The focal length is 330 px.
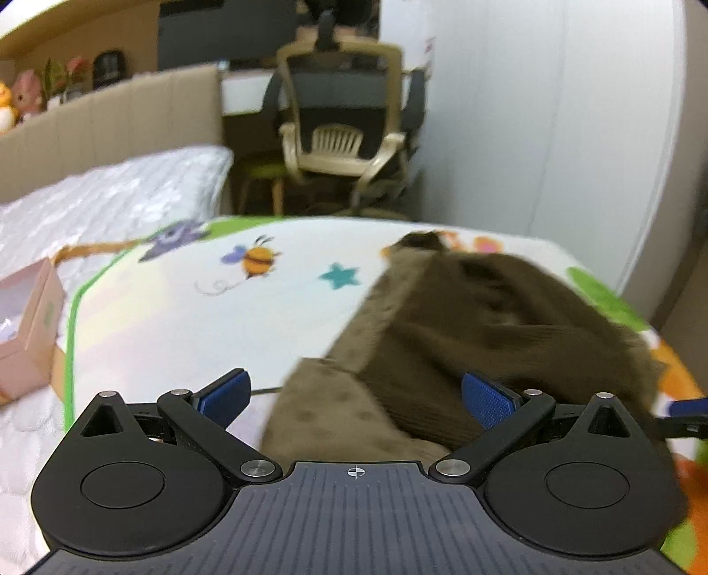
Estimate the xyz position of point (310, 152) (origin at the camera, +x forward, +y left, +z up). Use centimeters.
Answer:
(108.3, 15.7, 49.6)

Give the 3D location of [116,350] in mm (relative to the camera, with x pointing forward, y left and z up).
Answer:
(248, 226, -54)

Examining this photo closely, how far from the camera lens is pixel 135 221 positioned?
518 millimetres

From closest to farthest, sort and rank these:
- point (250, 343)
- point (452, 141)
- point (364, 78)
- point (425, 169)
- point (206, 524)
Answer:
1. point (206, 524)
2. point (250, 343)
3. point (364, 78)
4. point (452, 141)
5. point (425, 169)

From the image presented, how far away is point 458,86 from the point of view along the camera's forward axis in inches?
42.65

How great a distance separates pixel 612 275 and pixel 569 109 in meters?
0.454

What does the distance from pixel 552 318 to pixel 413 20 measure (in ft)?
4.929

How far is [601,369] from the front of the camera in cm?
19.7

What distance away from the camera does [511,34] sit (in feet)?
2.360

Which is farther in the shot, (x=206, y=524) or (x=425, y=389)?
(x=425, y=389)

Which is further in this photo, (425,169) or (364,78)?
(425,169)

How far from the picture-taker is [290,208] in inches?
59.33

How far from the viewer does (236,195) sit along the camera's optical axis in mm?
1325

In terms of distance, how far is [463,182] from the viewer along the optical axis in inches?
48.26

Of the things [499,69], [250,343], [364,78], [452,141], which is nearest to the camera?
[250,343]

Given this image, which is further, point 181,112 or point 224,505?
point 181,112

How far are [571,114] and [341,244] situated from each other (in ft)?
2.485

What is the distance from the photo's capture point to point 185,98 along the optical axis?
0.950 m

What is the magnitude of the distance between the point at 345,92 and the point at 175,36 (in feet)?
3.332

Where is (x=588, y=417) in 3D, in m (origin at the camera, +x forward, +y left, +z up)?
(0.069, -0.064, -0.034)

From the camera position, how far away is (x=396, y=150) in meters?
0.955

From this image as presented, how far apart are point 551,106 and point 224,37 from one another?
56.97 inches

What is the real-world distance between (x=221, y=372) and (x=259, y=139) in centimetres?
126.3
